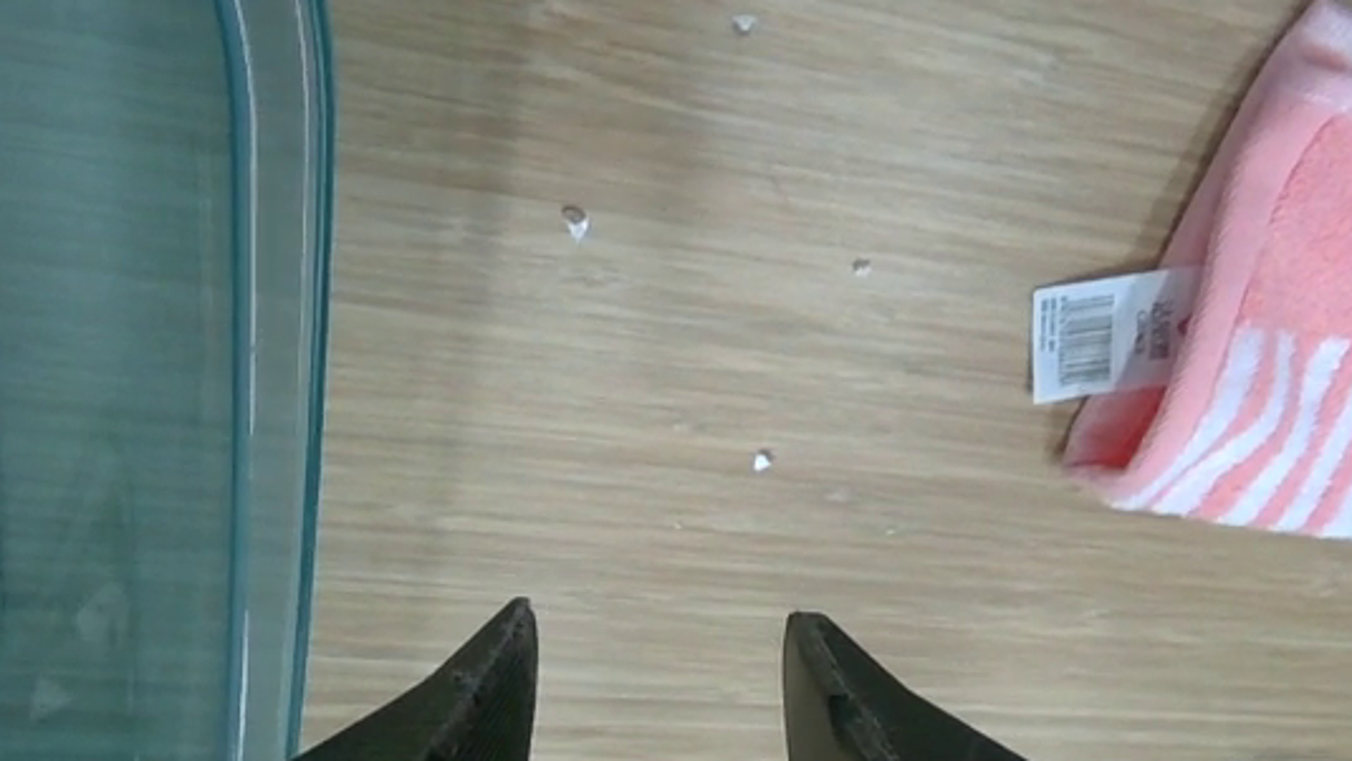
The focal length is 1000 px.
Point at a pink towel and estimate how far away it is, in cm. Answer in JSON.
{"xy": [1325, 408], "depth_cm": 26.4}
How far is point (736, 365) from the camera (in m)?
0.236
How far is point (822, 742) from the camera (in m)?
0.109
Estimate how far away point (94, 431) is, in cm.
22.0
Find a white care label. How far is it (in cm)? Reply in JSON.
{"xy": [1105, 337], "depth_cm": 24.3}
